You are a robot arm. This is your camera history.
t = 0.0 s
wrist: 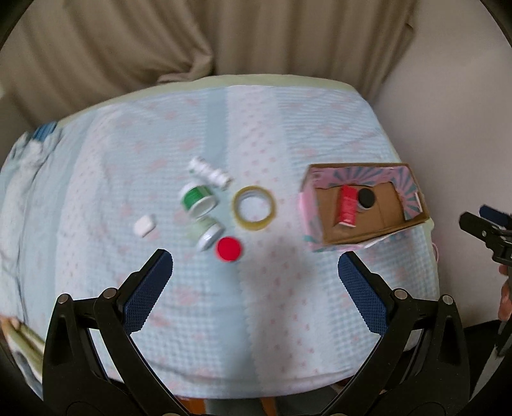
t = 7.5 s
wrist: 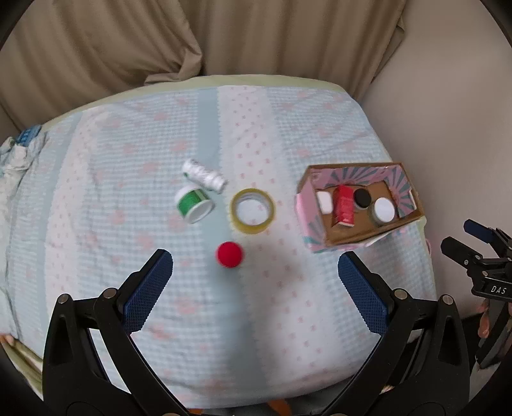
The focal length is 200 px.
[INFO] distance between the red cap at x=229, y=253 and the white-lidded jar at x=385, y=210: 40.0 cm
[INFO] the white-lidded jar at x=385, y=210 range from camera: 43.3 cm
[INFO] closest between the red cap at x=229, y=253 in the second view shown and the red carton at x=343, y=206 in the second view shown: The red cap
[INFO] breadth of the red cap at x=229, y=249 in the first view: 5.6 cm
